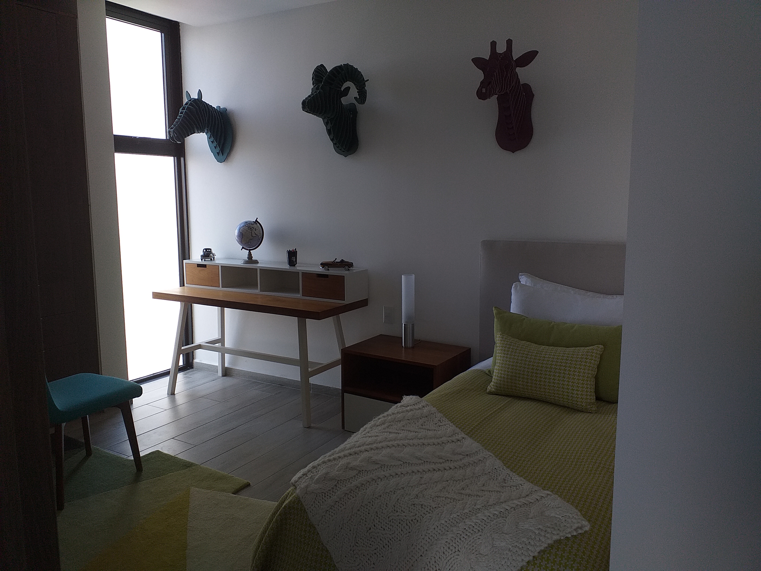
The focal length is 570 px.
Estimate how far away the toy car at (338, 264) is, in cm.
380.4
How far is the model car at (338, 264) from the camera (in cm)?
380.4
